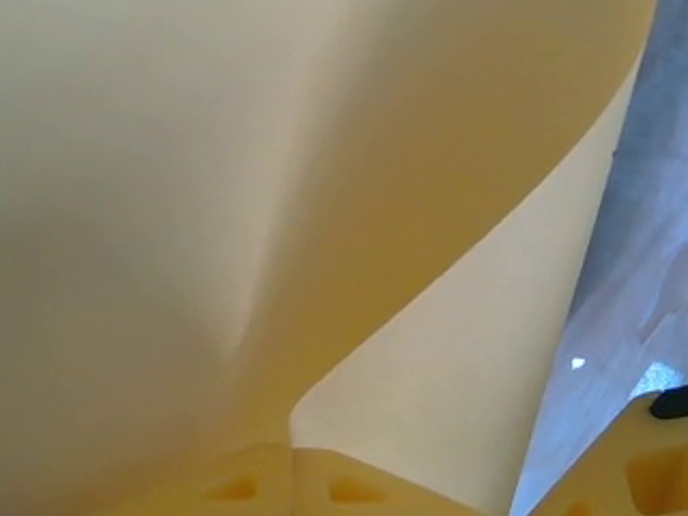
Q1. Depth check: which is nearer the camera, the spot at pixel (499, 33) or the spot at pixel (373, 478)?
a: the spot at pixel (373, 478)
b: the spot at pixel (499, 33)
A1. a

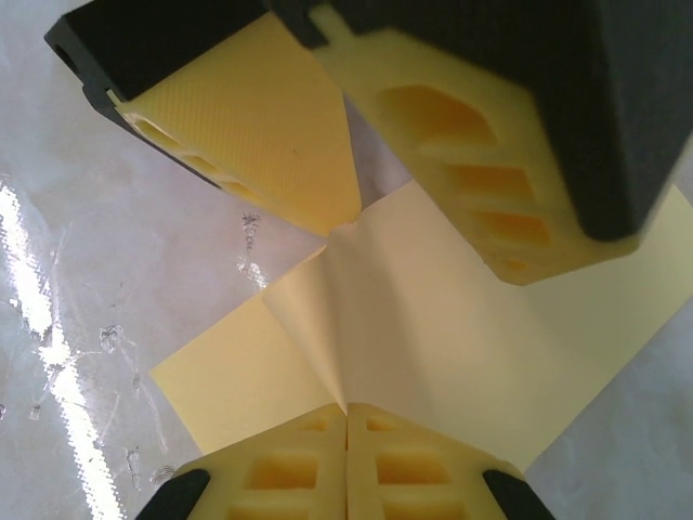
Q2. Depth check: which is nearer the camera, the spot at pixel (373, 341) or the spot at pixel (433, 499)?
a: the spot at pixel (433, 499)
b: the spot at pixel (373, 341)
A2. a

